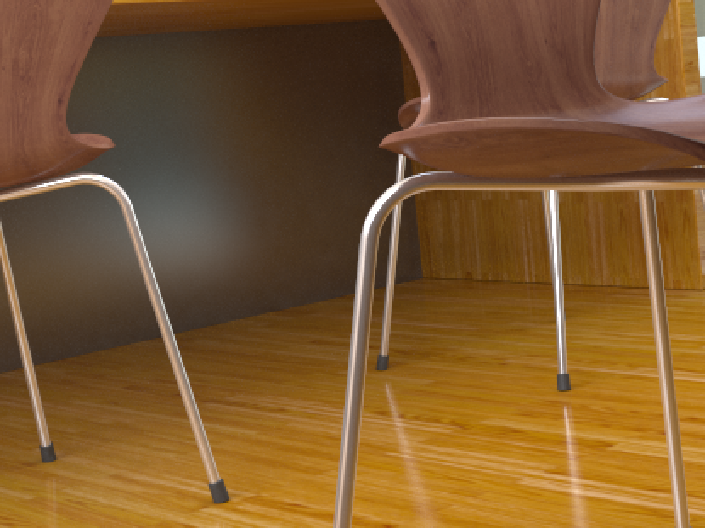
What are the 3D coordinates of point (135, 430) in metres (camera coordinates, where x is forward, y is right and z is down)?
(2.03, -0.29, 0.22)

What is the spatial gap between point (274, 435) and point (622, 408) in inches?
17.2

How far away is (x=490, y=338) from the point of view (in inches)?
95.7

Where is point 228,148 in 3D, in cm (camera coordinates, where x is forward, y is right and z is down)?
(289, -24, -22)

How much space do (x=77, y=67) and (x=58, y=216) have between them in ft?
3.78

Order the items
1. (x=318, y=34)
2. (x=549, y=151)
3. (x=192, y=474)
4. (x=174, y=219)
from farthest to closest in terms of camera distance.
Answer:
(x=318, y=34) > (x=174, y=219) > (x=192, y=474) > (x=549, y=151)

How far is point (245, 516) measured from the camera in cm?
156

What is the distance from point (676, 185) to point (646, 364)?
1162mm

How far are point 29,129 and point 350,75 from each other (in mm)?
1630

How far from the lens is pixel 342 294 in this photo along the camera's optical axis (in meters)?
3.09

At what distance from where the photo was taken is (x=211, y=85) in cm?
286

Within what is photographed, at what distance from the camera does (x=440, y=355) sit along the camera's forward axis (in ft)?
7.64

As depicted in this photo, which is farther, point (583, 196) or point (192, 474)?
point (583, 196)

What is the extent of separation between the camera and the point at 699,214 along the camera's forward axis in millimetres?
2676

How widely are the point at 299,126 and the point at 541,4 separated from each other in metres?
1.90

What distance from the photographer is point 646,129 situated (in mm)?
795

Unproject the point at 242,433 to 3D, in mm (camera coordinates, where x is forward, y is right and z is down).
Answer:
(1942, -140, 216)

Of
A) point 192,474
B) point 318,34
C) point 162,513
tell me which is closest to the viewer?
point 162,513

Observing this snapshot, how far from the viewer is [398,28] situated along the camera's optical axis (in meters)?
1.02

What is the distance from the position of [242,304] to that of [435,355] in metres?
0.68

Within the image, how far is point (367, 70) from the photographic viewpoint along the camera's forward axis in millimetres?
3117

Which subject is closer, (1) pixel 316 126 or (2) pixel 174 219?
(2) pixel 174 219

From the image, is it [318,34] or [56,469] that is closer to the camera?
[56,469]
